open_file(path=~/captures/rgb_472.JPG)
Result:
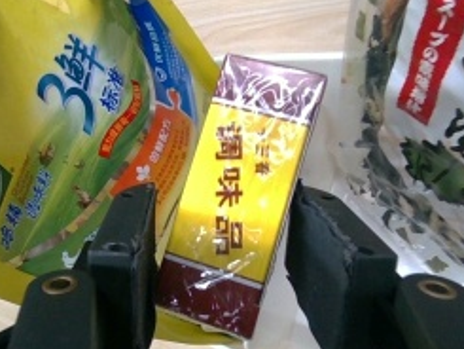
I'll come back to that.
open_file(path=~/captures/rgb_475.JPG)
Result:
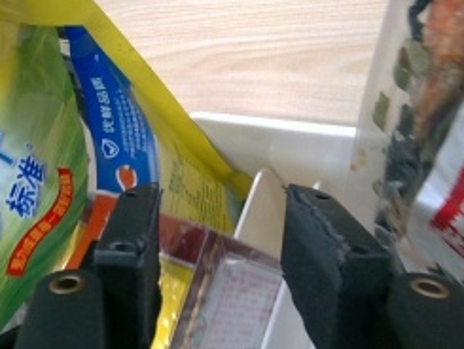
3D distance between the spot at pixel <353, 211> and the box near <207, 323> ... 67 mm.
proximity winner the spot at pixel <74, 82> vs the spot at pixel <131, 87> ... The spot at pixel <74, 82>.
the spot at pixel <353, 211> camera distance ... 152 mm.
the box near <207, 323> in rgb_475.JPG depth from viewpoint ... 118 mm.
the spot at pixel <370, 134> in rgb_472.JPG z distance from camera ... 188 mm.
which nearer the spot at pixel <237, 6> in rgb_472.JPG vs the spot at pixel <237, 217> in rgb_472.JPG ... The spot at pixel <237, 217> in rgb_472.JPG.
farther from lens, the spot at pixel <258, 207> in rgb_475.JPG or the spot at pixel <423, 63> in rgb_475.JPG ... The spot at pixel <258, 207> in rgb_475.JPG.
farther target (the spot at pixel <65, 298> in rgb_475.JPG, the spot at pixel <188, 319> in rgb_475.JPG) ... The spot at pixel <188, 319> in rgb_475.JPG.
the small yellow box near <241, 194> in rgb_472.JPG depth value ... 92 mm.
